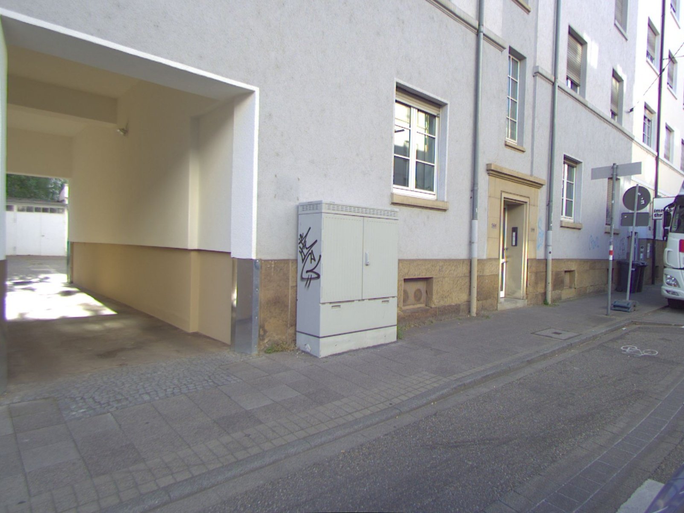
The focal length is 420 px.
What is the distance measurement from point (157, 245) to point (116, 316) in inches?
51.6

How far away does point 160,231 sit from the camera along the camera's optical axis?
7197 mm

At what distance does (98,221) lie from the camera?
10297mm

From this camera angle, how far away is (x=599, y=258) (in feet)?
42.7

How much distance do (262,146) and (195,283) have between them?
245 cm

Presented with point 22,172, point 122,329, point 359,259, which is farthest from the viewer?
point 22,172

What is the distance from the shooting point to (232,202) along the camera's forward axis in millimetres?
5382

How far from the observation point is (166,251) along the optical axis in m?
7.19

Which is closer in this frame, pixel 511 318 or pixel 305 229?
pixel 305 229

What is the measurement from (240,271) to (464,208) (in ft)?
15.5

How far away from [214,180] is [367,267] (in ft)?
7.90

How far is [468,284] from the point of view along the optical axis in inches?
322

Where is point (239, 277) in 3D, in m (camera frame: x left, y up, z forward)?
(1.27, -0.25, 5.31)

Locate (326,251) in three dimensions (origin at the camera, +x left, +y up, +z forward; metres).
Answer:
(0.18, 0.06, 5.15)

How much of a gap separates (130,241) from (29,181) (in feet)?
99.7

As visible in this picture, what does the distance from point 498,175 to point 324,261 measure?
211 inches

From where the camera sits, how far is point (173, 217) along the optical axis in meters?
6.73

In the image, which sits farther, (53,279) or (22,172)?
(53,279)

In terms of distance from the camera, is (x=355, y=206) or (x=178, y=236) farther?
(x=178, y=236)

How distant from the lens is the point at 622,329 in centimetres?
778

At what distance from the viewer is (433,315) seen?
7.49 meters

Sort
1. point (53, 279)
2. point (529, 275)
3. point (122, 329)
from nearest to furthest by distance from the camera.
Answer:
point (122, 329) < point (529, 275) < point (53, 279)

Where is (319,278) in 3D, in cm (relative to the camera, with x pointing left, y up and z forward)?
(27, -26, 517)
